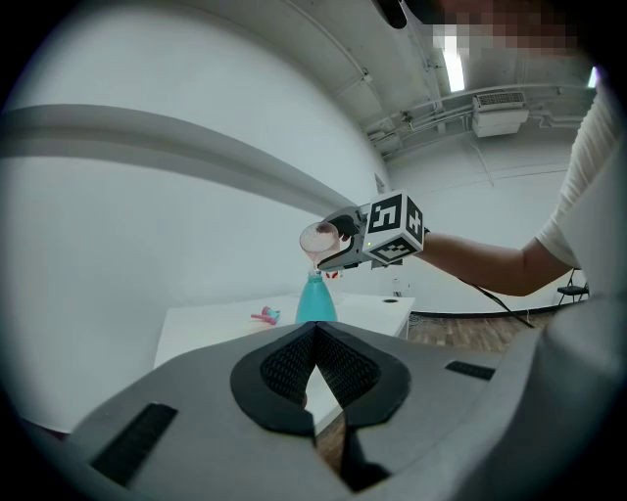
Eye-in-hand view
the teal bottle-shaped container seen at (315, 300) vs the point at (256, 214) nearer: teal bottle-shaped container seen at (315, 300)
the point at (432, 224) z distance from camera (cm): 203
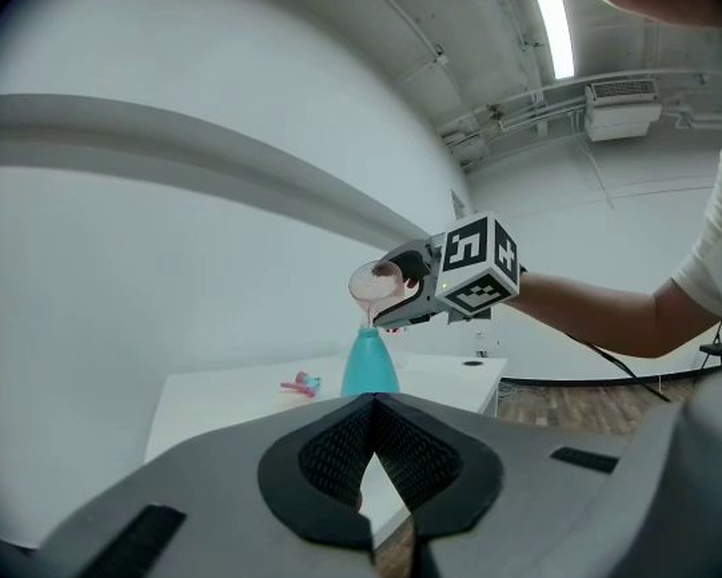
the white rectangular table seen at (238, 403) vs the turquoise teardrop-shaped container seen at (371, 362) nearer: turquoise teardrop-shaped container
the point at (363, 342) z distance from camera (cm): 23
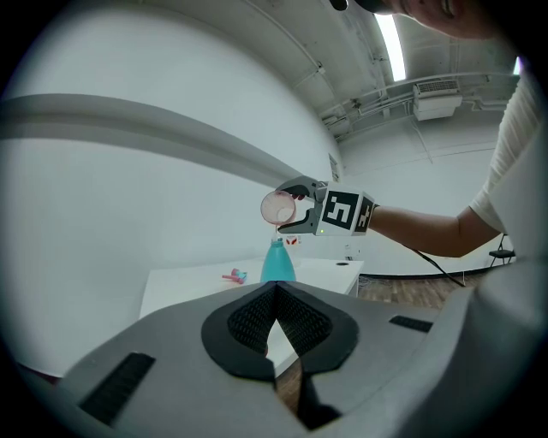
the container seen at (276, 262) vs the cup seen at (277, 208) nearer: container
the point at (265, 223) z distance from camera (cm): 98
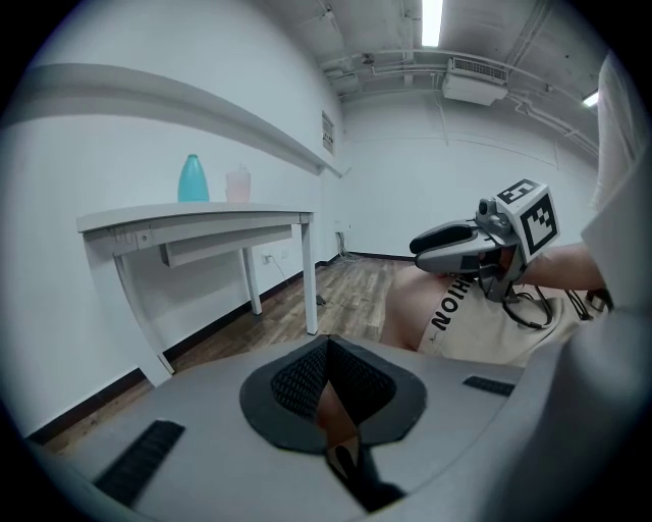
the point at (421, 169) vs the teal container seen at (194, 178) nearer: teal container seen at (194, 178)
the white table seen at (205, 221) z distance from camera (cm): 30
